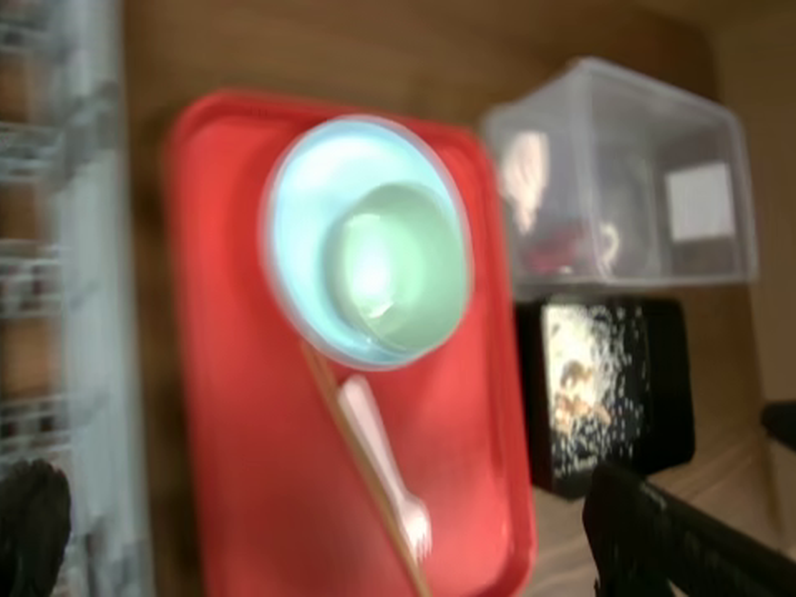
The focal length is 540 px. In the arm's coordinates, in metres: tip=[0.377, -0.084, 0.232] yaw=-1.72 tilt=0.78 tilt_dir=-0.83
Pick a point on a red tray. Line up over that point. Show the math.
Red tray: pixel (296, 539)
Going straight down, the gripper lands at: (115, 410)
Gap right in the picture ≈ 0.132 m
Gap up in the picture ≈ -0.095 m
Picture right, in the arm's axes = (cos(yaw), sin(yaw)) = (cos(-1.72), sin(-1.72)) = (-0.149, -0.989)
Picture up, in the arm's axes = (-sin(yaw), cos(yaw)) = (0.989, -0.149)
Move = gap right × picture right + gap up × picture up = 0.132 × (-0.149, -0.989) + (-0.095) × (0.989, -0.149) = (-0.114, -0.116) m
New position = tip + move = (0.377, -0.084) + (-0.114, -0.116) = (0.263, -0.200) m
Distance to move = √((-0.114)² + (-0.116)²) = 0.163 m
Lined up already (within 0.02 m)? 0.163 ≥ 0.02, so no
